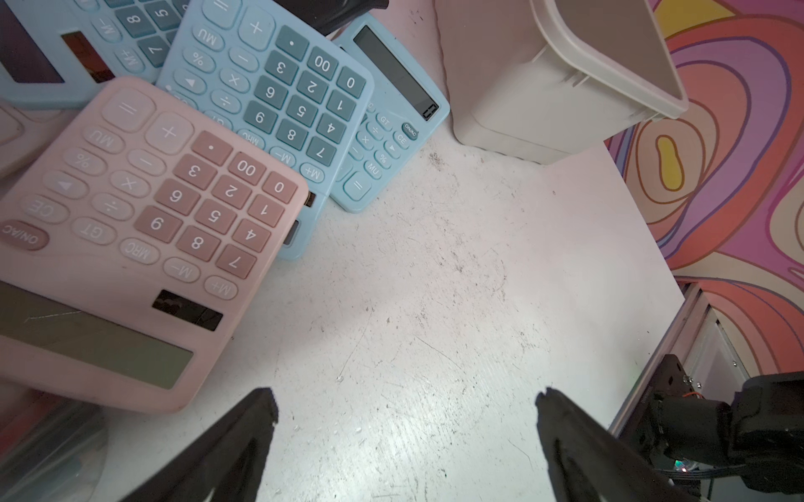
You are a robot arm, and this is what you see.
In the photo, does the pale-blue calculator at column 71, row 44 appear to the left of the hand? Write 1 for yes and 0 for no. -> 1
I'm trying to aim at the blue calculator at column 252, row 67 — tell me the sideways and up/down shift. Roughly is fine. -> Left: 98 mm, up: 103 mm.
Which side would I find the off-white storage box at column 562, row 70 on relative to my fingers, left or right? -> Right.
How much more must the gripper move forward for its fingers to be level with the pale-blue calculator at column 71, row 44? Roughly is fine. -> Approximately 136 mm.
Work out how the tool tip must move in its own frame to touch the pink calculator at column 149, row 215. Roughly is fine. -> Left: 138 mm, up: 33 mm, forward: 81 mm.
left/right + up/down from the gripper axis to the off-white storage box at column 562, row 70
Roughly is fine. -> Right: 130 mm, up: 105 mm.
